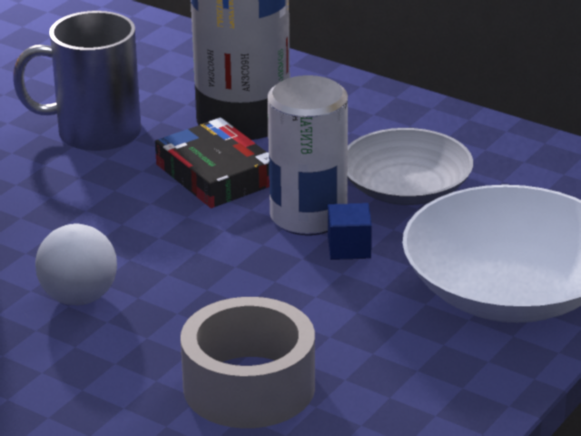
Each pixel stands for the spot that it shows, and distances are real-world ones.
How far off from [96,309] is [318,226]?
8.09 inches

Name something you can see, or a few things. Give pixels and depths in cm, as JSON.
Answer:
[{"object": "bowl", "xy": [500, 252], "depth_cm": 160.1}, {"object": "ball", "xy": [75, 264], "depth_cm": 151.2}]

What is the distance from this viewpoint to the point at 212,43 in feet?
5.661

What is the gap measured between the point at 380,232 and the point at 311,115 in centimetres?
13.2

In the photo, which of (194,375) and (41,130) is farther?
(41,130)

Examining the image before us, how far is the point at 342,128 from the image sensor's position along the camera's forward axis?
5.230 ft

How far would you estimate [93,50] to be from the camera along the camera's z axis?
5.593ft

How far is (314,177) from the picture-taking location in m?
1.600

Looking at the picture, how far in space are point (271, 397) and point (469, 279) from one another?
0.792 feet

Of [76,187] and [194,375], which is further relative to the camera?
[76,187]

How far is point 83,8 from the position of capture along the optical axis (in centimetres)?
200.5

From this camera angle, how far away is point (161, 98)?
72.46 inches

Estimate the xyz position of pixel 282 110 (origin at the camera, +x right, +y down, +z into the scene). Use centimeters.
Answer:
(-0.6, -8.8, 157.5)

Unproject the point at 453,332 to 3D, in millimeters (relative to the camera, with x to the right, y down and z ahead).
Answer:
(127, 90, 1515)

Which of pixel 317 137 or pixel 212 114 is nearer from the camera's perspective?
pixel 317 137

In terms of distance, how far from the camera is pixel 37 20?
1.983 metres

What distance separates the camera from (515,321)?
1.493 meters

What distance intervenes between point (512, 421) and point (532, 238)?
8.95 inches
